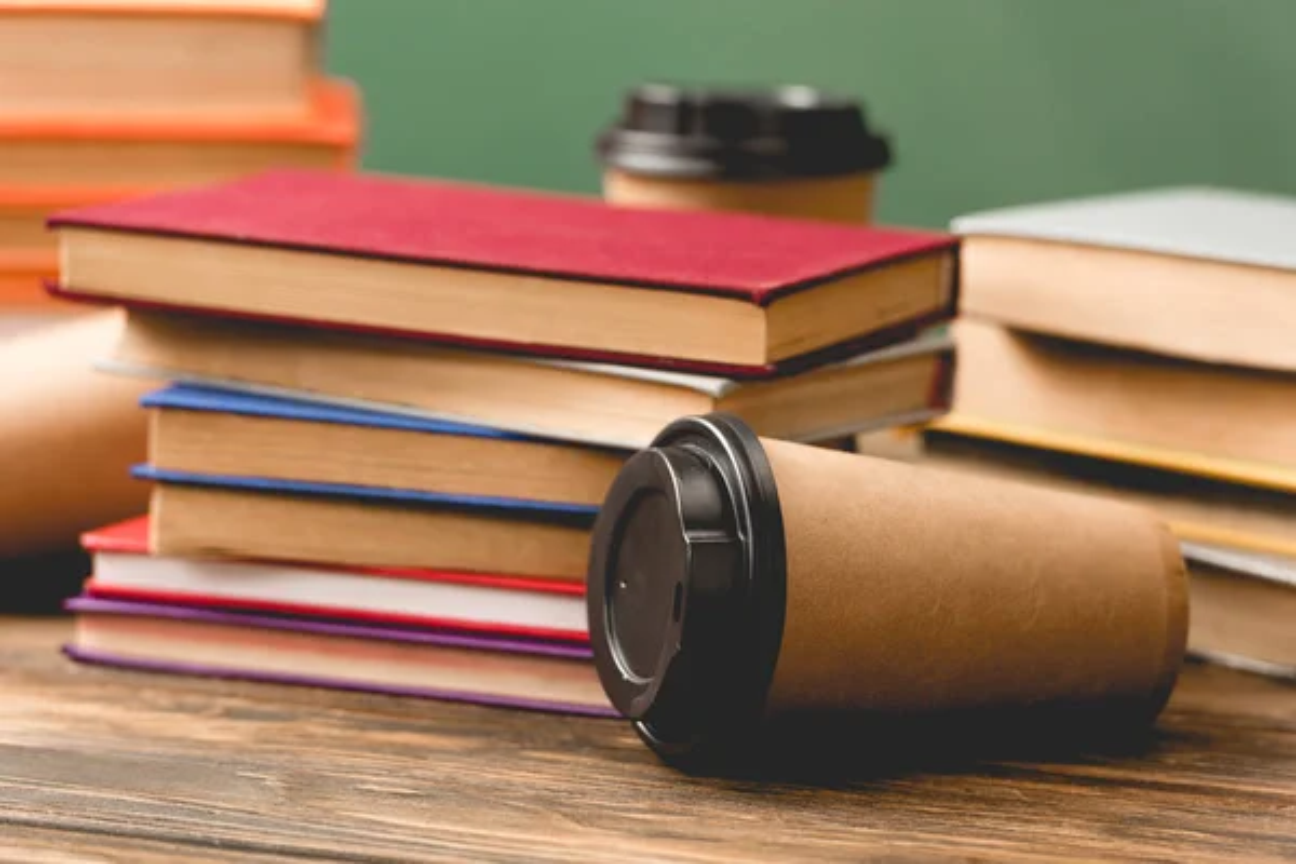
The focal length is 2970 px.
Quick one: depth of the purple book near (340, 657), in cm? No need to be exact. 83cm
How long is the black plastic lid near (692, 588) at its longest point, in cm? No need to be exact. 8cm
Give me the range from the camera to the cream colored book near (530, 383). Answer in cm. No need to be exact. 81cm
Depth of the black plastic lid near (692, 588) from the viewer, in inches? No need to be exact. 29in
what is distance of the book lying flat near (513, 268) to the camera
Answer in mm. 797mm
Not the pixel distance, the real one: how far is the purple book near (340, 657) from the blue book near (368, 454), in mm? 58mm
